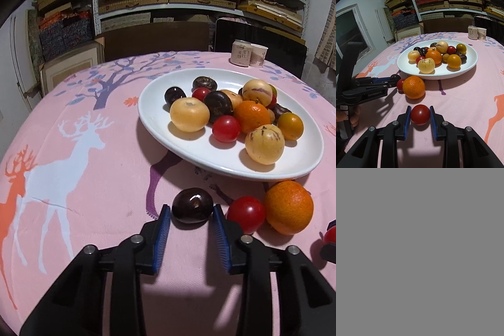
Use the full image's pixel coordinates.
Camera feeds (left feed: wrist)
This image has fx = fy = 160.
viewer distance to the drink can @ [240, 54] (millimeters): 385
the dark purple fruit @ [192, 208] grip opening (millimeters): 31
the loose red tomato @ [245, 214]-the paper cup @ [258, 54] closer to camera: loose red tomato
the dark purple fruit @ [192, 208] camera range (millimeters): 113
